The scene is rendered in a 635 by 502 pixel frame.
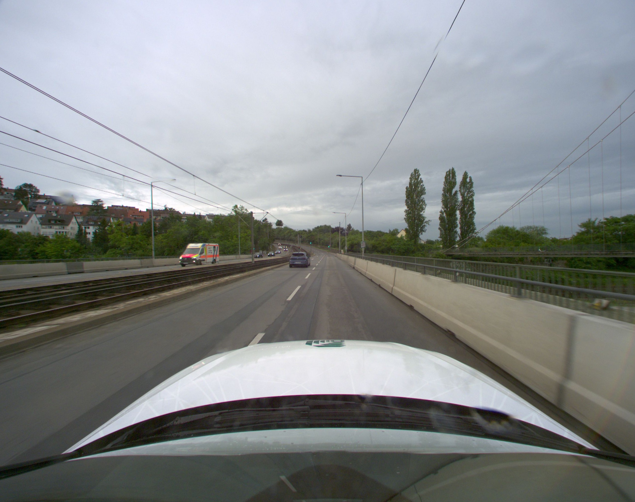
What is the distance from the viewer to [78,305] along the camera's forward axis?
24.1ft

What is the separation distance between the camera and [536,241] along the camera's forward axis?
71.7 m

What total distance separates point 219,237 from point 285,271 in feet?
223

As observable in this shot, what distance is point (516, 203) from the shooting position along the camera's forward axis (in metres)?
55.1

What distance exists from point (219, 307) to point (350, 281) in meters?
6.96

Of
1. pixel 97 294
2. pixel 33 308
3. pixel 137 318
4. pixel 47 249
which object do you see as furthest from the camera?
pixel 47 249

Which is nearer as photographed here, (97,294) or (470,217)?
(97,294)

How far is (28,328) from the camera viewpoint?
5.16 m

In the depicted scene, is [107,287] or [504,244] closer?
[107,287]

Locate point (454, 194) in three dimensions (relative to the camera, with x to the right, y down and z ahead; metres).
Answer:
(40.09, -16.34, 71.95)

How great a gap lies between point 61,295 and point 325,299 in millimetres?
9320

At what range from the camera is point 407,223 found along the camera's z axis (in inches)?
2958

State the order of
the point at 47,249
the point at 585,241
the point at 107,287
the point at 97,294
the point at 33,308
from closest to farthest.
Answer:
the point at 33,308 → the point at 97,294 → the point at 107,287 → the point at 585,241 → the point at 47,249

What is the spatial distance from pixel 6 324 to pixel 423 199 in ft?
261

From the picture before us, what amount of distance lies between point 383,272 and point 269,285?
5.12m

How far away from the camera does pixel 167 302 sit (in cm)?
704

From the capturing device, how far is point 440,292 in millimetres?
4978

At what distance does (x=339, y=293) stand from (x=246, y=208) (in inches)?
2741

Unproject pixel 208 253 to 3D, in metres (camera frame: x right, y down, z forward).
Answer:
(-13.89, 0.49, 29.11)

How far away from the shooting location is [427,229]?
75.0 m

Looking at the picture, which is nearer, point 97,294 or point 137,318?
point 137,318

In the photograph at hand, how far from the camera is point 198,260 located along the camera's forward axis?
2744 centimetres

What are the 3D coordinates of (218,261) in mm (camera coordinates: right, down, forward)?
(-13968, 1545, 32087)
